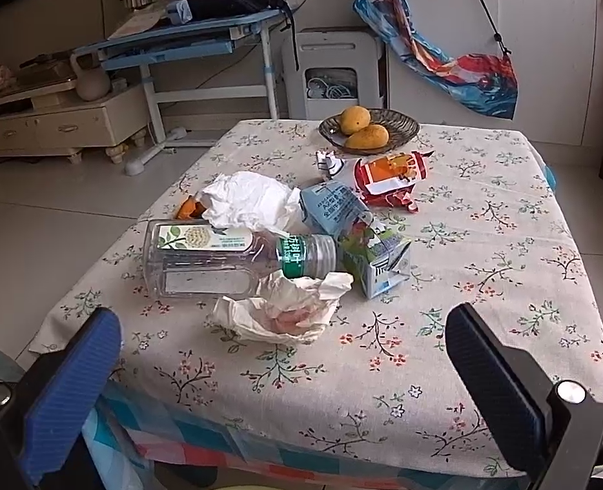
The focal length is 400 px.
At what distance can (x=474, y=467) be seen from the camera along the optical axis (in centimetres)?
23.9

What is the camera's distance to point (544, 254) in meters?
0.34

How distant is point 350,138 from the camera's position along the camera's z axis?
555 millimetres

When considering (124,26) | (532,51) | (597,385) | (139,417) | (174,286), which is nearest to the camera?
(597,385)

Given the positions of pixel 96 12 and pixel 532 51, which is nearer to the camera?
pixel 532 51

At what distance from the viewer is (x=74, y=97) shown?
1607mm

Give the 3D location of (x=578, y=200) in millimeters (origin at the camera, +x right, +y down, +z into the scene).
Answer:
(959, -124, 1126)

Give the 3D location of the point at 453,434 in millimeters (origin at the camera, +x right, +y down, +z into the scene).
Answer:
(102, 129, 232)

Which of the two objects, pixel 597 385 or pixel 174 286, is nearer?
pixel 597 385

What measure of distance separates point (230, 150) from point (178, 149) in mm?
1287

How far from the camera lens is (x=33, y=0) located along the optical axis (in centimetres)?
162.0

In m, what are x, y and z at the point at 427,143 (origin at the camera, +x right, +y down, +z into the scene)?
(0.190, -0.149, 0.564)

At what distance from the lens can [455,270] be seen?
0.34 metres

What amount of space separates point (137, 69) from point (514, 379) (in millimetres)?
1961

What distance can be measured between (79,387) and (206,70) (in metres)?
1.81

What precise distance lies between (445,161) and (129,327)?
44.0 cm

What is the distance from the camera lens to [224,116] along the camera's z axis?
1.80 m

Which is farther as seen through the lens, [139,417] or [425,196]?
[425,196]

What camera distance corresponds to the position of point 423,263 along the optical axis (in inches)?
14.25

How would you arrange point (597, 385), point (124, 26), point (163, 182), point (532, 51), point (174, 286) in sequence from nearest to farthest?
point (597, 385)
point (174, 286)
point (532, 51)
point (124, 26)
point (163, 182)

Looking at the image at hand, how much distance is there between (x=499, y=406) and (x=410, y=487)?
0.33 meters

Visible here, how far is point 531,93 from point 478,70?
244mm

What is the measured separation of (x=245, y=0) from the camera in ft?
3.49
